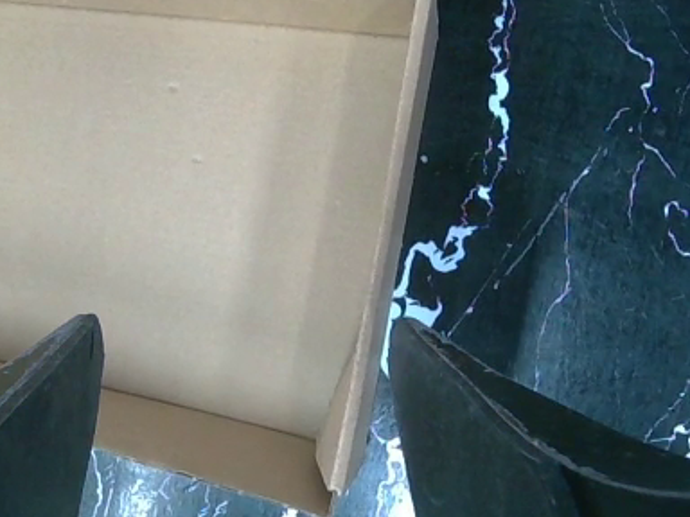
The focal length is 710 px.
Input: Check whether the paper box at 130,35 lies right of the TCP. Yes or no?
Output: no
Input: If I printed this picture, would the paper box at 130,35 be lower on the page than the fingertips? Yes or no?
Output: no
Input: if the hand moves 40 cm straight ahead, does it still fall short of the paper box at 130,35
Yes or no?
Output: no
